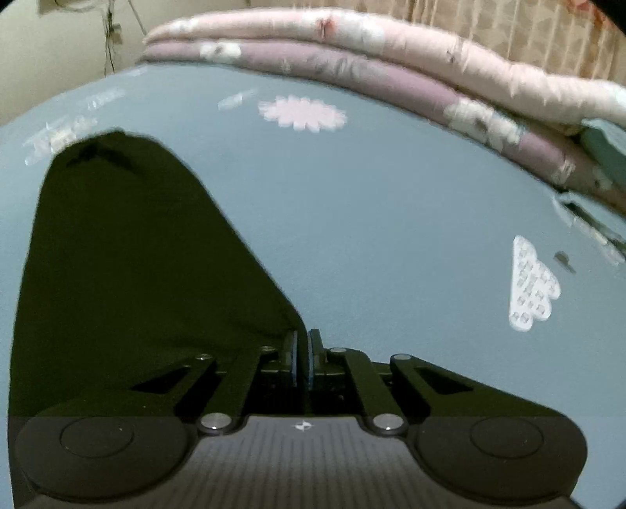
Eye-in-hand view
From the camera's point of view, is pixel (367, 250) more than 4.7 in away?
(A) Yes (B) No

(A)

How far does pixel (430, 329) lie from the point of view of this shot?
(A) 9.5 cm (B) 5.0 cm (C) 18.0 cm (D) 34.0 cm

(C)

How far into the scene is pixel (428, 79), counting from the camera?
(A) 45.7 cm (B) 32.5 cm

(A)

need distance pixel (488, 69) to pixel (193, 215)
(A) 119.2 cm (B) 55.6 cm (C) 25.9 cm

(B)

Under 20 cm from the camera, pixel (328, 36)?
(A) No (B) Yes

(A)

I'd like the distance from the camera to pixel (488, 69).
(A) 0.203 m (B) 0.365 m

(B)

